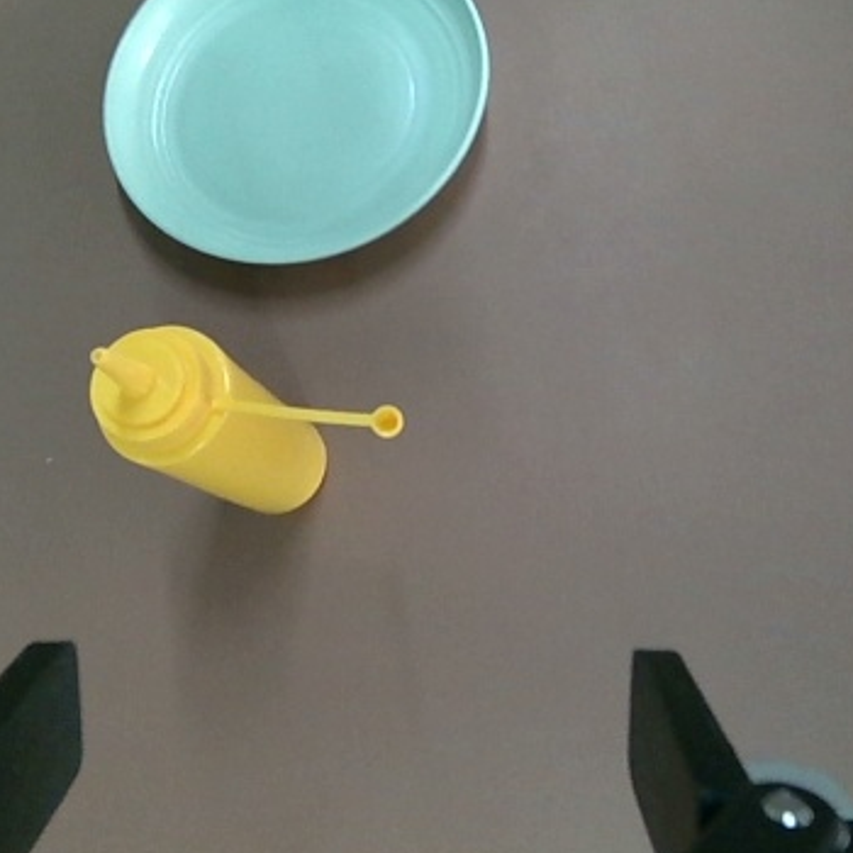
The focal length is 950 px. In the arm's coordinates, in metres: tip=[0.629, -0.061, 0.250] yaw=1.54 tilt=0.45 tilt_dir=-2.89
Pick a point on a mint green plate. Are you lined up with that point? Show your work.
Mint green plate: pixel (298, 88)
Going straight down, the gripper lands at: (477, 646)
Offset right in the image ≈ -0.086 m
Offset up in the image ≈ 0.279 m
Image right, in the arm's axes = (cos(yaw), sin(yaw)) = (cos(1.54), sin(1.54)) = (0.031, 1.000)
Image up, in the arm's axes = (-sin(yaw), cos(yaw)) = (-1.000, 0.031)
Move = offset right × image right + offset up × image up = -0.086 × (0.031, 1.000) + 0.279 × (-1.000, 0.031) = (-0.282, -0.077) m
New position = tip + move = (0.629, -0.061) + (-0.282, -0.077) = (0.347, -0.138) m
Length of the move = √((-0.282)² + (-0.077)²) = 0.292 m
Lined up (within 0.02 m)? 0.292 ≥ 0.02, so no
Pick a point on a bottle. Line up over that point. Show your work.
Bottle: pixel (162, 383)
Going straight down, the gripper lands at: (477, 646)
Offset right in the image ≈ -0.087 m
Offset up in the image ≈ 0.082 m
Image right, in the arm's axes = (cos(yaw), sin(yaw)) = (cos(1.54), sin(1.54)) = (0.031, 1.000)
Image up, in the arm's axes = (-sin(yaw), cos(yaw)) = (-1.000, 0.031)
Move = offset right × image right + offset up × image up = -0.087 × (0.031, 1.000) + 0.082 × (-1.000, 0.031) = (-0.085, -0.084) m
New position = tip + move = (0.629, -0.061) + (-0.085, -0.084) = (0.544, -0.145) m
Length of the move = √((-0.085)² + (-0.084)²) = 0.120 m
Lined up already (within 0.02 m)? 0.120 ≥ 0.02, so no
